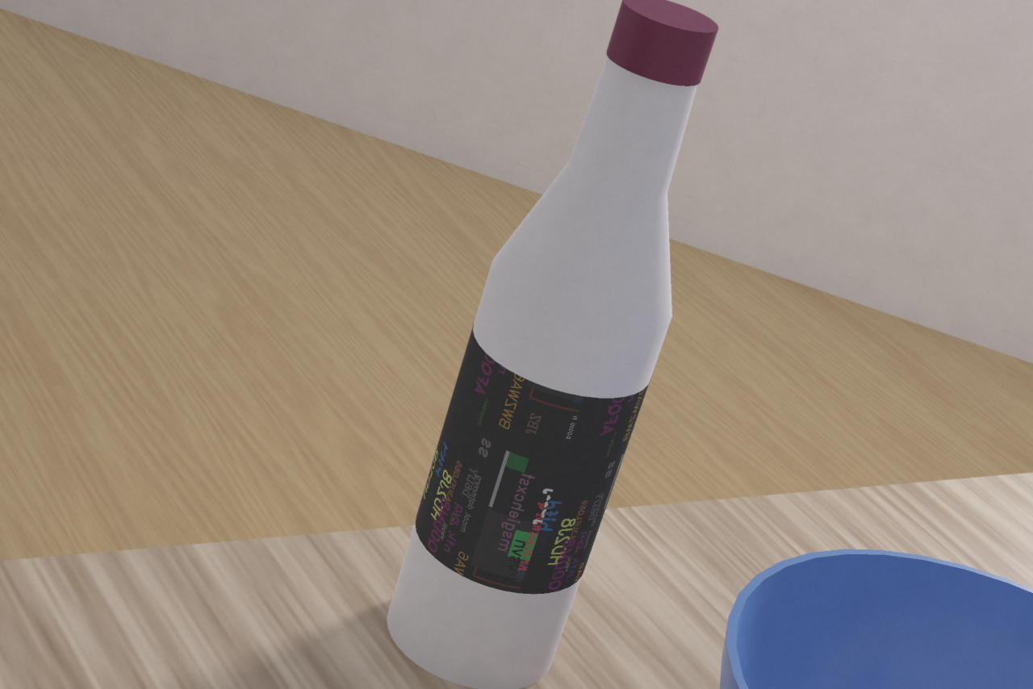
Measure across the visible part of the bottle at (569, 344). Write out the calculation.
Real span ≈ 5.8 cm
Edges: (477, 313), (652, 372)
Span in the image = sqrt((652 - 477)^2 + (372 - 313)^2) = 185 px
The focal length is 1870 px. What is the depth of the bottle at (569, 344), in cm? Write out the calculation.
Distance from the camera = focal length * real span / span in the image = 1870 * 5.8 / 185 = 58.6 cm
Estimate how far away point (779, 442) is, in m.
3.046
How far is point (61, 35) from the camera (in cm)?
383.2
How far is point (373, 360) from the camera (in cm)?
290.6
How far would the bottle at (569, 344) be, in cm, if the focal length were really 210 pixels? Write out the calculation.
Distance from the camera = focal length * real span / span in the image = 210 * 5.8 / 185 = 6.6 cm
